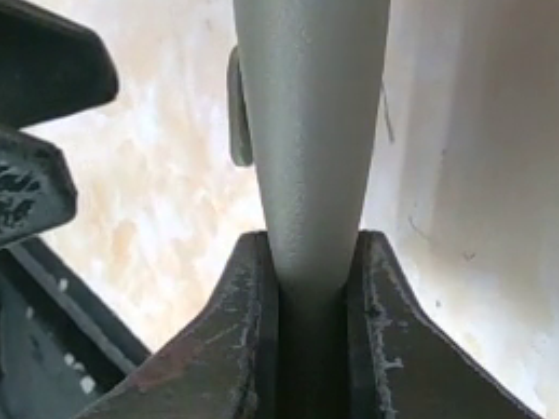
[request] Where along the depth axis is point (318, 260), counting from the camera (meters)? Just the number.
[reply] 0.118
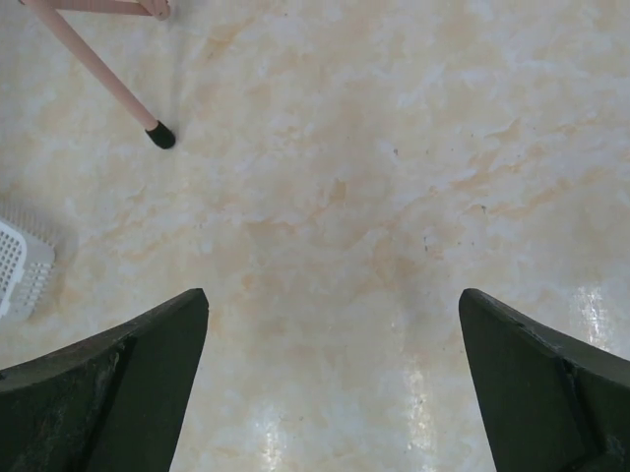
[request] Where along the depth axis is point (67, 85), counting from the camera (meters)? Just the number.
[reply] 0.506
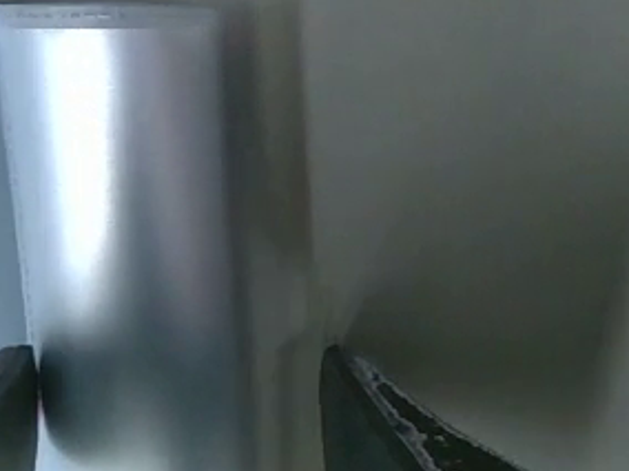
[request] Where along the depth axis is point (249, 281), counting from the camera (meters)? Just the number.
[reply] 0.156
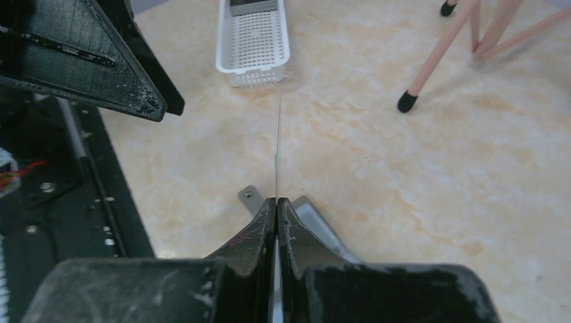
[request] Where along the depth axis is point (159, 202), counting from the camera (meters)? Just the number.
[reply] 0.353
